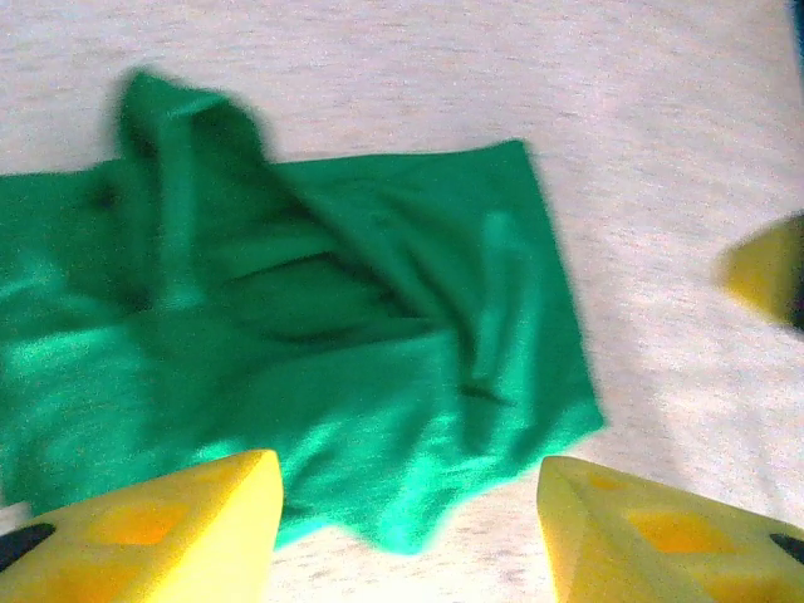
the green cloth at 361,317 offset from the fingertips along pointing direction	12.3 centimeters
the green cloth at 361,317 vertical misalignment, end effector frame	3.3 centimeters down
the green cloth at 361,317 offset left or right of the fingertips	2.2 centimeters left
